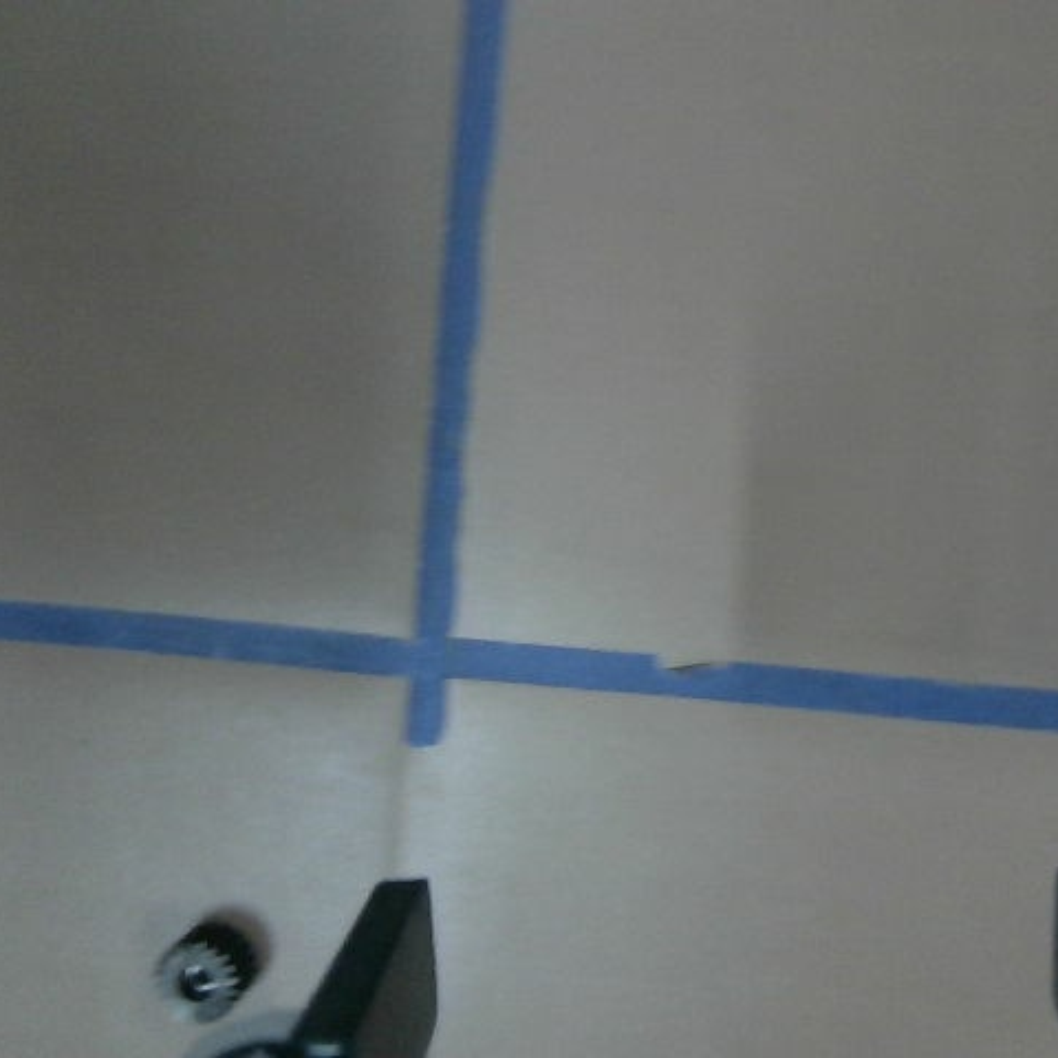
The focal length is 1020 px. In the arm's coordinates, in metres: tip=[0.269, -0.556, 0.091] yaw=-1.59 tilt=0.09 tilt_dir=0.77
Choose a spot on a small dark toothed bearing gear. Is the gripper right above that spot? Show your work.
Small dark toothed bearing gear: at (208, 968)
Spot straight below the gripper: (735, 753)
Error right in the picture ≈ -0.138 m
Error up in the picture ≈ -0.058 m
Picture right, in the arm's axes = (cos(yaw), sin(yaw)) = (cos(-1.59), sin(-1.59)) = (-0.019, -1.000)
Picture up, in the arm's axes = (-sin(yaw), cos(yaw)) = (1.000, -0.019)
Move = error right * picture right + error up * picture up = -0.138 * (-0.019, -1.000) + (-0.058) * (1.000, -0.019) = (-0.055, 0.139) m
New position = tip + move = (0.269, -0.556) + (-0.055, 0.139) = (0.214, -0.417) m
Length of the move = sqrt((-0.055)^2 + 0.139^2) = 0.149 m
Lined up (within 0.02 m)? 0.149 >= 0.02, so no
